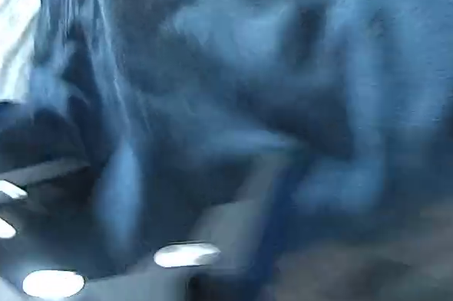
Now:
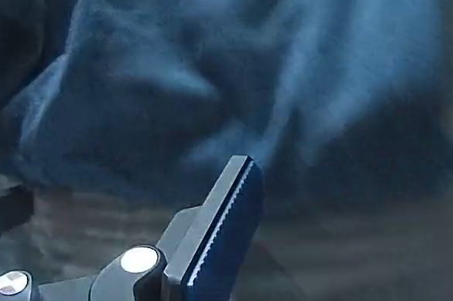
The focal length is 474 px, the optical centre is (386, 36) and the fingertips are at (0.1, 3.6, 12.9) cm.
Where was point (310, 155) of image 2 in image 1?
[415, 160]
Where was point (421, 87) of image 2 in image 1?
out of view
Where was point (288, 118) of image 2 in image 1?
[379, 138]
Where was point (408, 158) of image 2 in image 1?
out of view
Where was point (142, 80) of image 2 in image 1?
[221, 155]
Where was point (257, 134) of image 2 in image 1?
[349, 161]
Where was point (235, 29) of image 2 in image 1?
[288, 79]
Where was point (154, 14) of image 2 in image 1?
[202, 92]
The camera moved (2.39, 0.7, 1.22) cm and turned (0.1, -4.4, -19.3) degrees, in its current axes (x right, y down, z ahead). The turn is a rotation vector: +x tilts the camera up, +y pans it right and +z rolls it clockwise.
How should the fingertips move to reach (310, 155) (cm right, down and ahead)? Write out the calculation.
Match in image 1: (415, 160)
Lens distortion: small
With the camera's turn undone = (415, 160) rotated by (-0.1, 4.4, 19.3) degrees = (408, 170)
Parallax in x = 408 - 310 = 98 px
Pixels from centre = 408 - 386 = 22 px
Depth = (focal length * move right - pixels from centre * move ahead) / parallax = (474 * 2.39 - 22 * 1.22) / 98 = (1132.86 - 26.84) / 98 = 1106.02 / 98 = 11.3 cm
Right of the camera = (x - centre x) * depth / focal length = (310 - 386) * 11.3 / 474 = -1.8 cm
Down from the camera = (y - centre y) * depth / focal length = (155 - 36) * 11.3 / 474 = 2.8 cm
From the fingertips = (right, down, depth) - fingertips = (-1.8, 2.8, 11.3) - (0.1, 3.6, 12.9) = (-1.9, -0.8, -1.6) cm
Would closing now pinch that exact spot? maybe
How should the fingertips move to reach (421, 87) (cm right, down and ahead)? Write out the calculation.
Match in image 1: out of view, so can't triangulate
Depth ~ 11.3 cm
Right of the camera = (x - centre x) * depth / focal length = (421 - 386) * 11.3 / 474 = 0.8 cm
Down from the camera = (y - centre y) * depth / focal length = (87 - 36) * 11.3 / 474 = 1.2 cm
From the fingertips = (right, down, depth) - fingertips = (0.8, 1.2, 11.3) - (0.1, 3.6, 12.9) = (0.7, -2.4, -1.6) cm
Would closing now pinch that exact spot? no
